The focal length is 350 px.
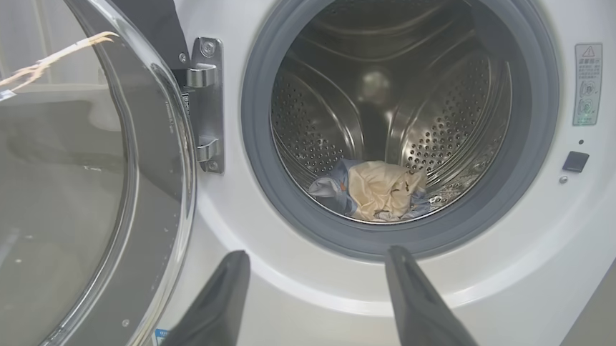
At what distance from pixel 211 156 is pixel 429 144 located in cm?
43.8

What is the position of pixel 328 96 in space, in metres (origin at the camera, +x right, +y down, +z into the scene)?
(0.039, -0.138, 0.643)

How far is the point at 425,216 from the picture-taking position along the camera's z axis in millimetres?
450

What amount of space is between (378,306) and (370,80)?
38.3cm

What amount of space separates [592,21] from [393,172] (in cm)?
29.0

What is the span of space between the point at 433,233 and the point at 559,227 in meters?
0.140

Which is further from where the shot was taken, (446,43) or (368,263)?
(446,43)

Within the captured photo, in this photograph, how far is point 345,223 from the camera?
45.2cm

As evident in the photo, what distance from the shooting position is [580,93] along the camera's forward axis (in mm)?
320

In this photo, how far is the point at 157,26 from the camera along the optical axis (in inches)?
10.34

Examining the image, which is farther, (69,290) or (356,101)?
(356,101)

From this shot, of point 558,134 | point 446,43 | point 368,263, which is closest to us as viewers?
point 558,134

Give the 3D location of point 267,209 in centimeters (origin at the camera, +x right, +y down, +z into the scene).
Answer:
(-4.6, 4.2, 40.4)

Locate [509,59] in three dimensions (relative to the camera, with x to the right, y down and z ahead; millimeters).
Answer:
(196, -110, 333)

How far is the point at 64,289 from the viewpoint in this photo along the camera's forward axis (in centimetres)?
24.2

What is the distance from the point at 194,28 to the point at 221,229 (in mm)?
215

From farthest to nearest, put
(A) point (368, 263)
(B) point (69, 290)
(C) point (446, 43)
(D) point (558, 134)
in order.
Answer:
(C) point (446, 43) → (A) point (368, 263) → (D) point (558, 134) → (B) point (69, 290)

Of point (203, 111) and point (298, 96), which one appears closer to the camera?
point (203, 111)

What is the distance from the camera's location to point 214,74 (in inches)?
13.43

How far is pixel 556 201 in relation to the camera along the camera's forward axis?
0.367 m

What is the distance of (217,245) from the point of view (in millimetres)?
407

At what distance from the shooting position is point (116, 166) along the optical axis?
258 millimetres

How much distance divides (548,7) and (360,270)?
333mm
